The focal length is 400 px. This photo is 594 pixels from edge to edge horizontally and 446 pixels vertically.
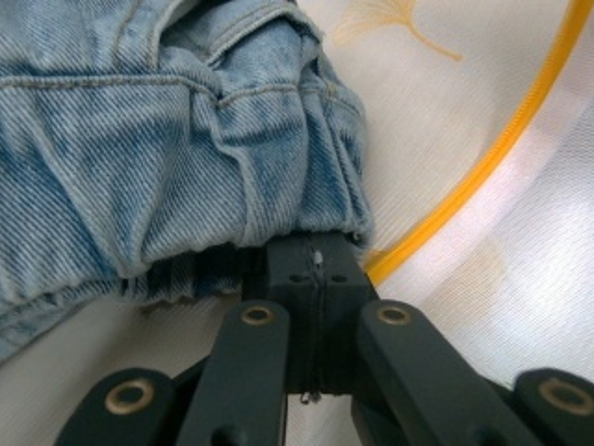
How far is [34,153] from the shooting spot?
70mm

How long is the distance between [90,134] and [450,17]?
6.53 inches

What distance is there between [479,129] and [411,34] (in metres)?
0.059

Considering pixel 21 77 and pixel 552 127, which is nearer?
pixel 21 77

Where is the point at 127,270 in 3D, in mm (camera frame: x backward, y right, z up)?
(-78, -34, -9)

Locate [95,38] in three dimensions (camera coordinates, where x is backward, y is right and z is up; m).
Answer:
(-0.074, -0.039, 0.036)

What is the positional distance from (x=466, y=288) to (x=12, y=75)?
120 millimetres

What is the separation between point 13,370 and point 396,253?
113mm

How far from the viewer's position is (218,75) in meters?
0.086

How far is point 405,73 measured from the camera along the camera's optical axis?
16.6cm

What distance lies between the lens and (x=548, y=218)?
4.95 inches

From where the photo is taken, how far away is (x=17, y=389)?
10.9cm

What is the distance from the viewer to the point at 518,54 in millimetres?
162

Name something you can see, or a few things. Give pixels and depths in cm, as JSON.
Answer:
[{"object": "denim", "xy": [104, 140], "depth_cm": 7.2}]

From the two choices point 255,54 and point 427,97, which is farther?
point 427,97

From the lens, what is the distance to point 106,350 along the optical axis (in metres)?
0.116

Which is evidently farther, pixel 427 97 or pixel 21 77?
pixel 427 97

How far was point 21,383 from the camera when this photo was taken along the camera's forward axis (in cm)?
10.8
